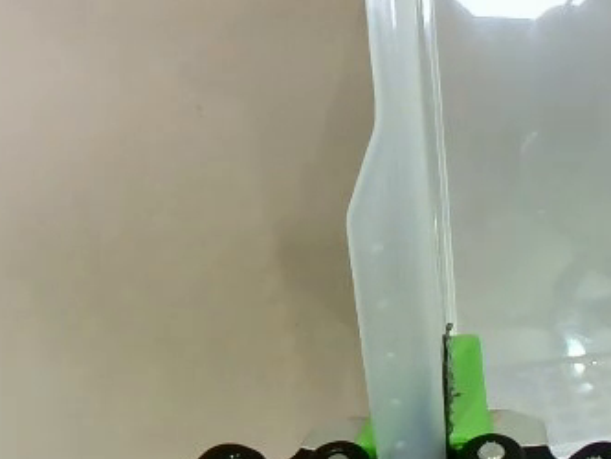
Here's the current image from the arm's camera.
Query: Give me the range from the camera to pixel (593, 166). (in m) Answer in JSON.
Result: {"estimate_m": 0.182}
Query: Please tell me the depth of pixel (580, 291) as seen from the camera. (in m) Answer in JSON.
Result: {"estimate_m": 0.197}
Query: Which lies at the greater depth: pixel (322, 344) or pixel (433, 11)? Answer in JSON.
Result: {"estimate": "pixel (322, 344)"}
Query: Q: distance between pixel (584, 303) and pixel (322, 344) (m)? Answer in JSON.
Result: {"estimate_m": 0.087}
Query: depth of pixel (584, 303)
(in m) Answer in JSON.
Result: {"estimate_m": 0.198}
